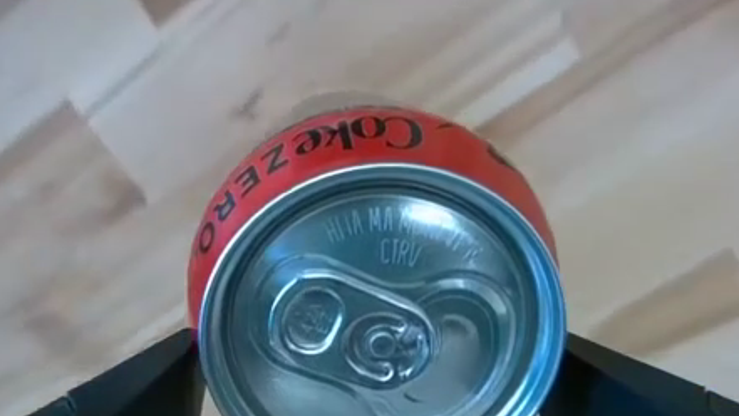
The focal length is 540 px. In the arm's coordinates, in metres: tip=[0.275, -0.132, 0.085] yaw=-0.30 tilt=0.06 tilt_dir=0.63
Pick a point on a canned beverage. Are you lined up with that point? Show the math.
Canned beverage: pixel (376, 301)
Spot straight below the gripper: (372, 353)
Error right in the image: about -0.002 m
Error up in the image: about 0.019 m
Image right, in the arm's axes = (cos(yaw), sin(yaw)) = (cos(-0.30), sin(-0.30)) = (0.955, -0.296)
Image up, in the arm's axes = (-sin(yaw), cos(yaw)) = (0.296, 0.955)
Move = error right * image right + error up * image up = -0.002 * (0.955, -0.296) + 0.019 * (0.296, 0.955) = (0.004, 0.019) m
Goal = tip + move = (0.275, -0.132) + (0.004, 0.019) = (0.279, -0.113) m
Distance to move = sqrt(0.004^2 + 0.019^2) = 0.019 m
Lined up (within 0.02 m)? 0.019 < 0.02, so yes
